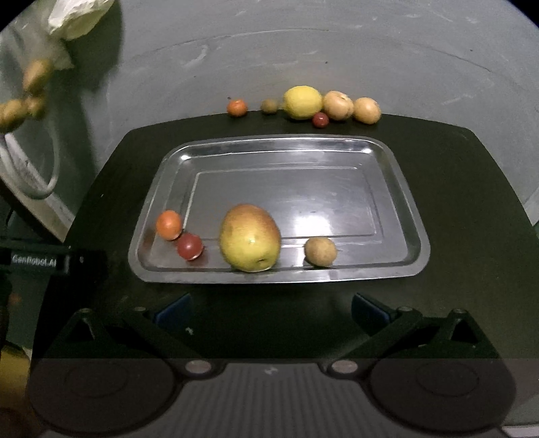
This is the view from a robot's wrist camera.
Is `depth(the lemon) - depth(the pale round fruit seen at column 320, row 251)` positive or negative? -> Positive
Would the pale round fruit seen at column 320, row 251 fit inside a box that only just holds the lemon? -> Yes
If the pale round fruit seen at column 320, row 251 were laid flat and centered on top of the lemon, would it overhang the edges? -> No
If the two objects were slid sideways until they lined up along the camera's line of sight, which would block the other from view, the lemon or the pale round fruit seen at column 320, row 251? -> The pale round fruit
